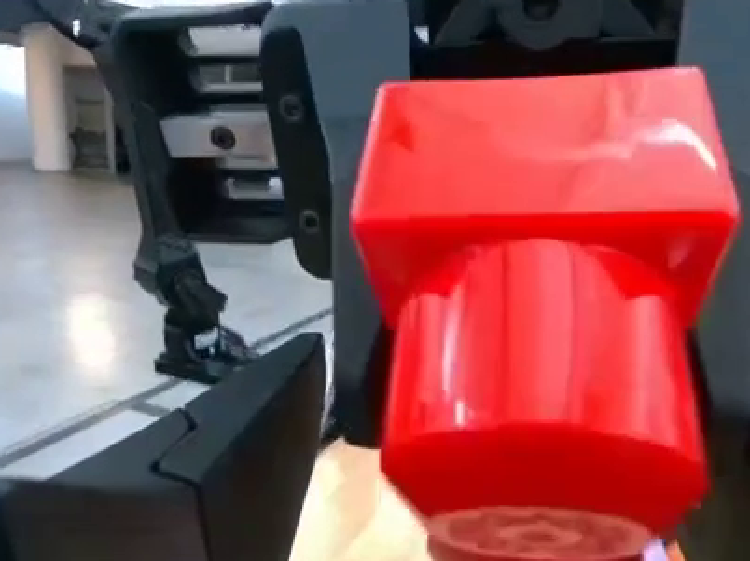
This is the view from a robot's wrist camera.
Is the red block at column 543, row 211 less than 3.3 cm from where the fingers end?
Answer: no
